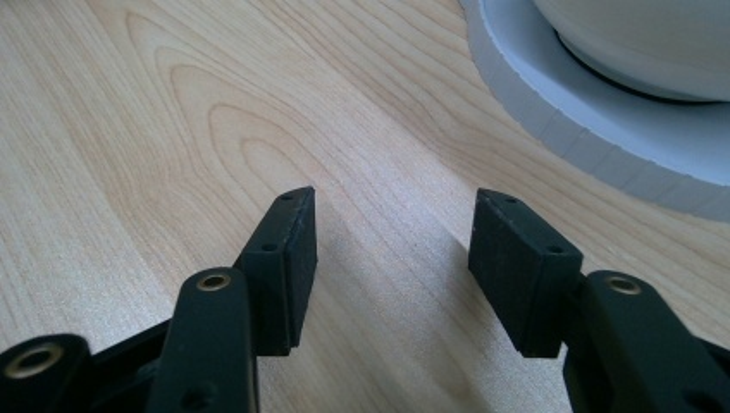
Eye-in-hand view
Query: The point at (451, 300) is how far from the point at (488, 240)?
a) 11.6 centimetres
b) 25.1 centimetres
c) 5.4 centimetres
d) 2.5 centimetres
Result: d) 2.5 centimetres
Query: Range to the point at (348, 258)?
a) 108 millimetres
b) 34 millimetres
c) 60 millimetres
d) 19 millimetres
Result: a) 108 millimetres
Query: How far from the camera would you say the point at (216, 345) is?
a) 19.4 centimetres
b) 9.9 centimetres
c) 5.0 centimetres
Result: c) 5.0 centimetres
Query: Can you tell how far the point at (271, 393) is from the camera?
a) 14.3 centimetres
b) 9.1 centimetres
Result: b) 9.1 centimetres
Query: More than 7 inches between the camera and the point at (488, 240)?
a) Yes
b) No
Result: b) No
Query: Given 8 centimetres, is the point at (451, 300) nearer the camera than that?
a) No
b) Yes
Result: a) No
